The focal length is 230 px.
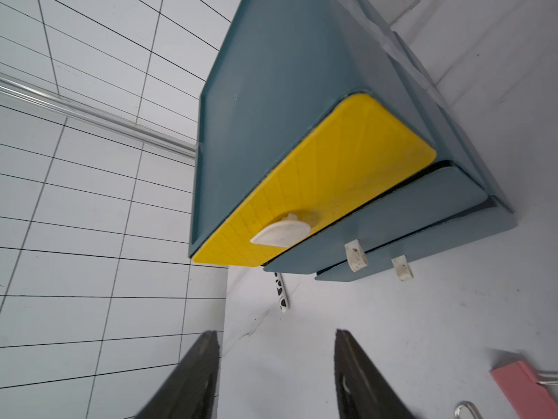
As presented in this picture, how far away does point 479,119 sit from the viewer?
0.797 feet

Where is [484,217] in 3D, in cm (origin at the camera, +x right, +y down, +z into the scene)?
(15.8, 0.6, 18.2)

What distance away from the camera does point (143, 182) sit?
0.628 meters

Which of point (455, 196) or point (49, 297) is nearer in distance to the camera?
point (455, 196)

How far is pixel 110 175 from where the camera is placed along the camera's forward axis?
0.585 metres

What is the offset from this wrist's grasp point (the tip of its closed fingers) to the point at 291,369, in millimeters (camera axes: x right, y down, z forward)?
(20, 195, 292)

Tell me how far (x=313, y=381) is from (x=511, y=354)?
0.798 feet

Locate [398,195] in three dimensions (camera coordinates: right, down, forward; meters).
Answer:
(0.075, -0.008, 0.148)

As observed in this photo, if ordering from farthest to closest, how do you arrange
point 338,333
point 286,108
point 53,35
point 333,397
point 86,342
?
point 86,342 > point 53,35 > point 333,397 > point 286,108 > point 338,333

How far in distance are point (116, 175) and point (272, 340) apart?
0.532m

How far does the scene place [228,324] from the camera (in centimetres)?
59.4

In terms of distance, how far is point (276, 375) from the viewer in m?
0.413

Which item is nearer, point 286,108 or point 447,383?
point 286,108

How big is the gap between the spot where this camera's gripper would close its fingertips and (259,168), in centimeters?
8.2

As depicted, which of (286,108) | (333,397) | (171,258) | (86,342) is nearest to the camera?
(286,108)

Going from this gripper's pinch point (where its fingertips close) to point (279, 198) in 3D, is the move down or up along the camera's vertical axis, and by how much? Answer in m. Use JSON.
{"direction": "up", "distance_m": 0.057}

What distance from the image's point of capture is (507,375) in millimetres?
185

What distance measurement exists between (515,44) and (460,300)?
23.8 cm

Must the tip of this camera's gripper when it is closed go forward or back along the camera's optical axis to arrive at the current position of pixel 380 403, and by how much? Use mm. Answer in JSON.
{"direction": "back", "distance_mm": 34}

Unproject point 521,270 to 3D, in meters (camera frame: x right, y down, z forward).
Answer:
(0.201, 0.047, 0.197)

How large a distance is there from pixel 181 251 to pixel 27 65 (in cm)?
48.9

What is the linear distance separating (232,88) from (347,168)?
0.138 meters

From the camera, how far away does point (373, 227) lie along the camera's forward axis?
183 millimetres

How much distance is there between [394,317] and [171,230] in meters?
0.569

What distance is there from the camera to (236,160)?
0.164 metres

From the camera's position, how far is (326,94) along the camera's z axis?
0.331 ft

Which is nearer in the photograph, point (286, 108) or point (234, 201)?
point (286, 108)
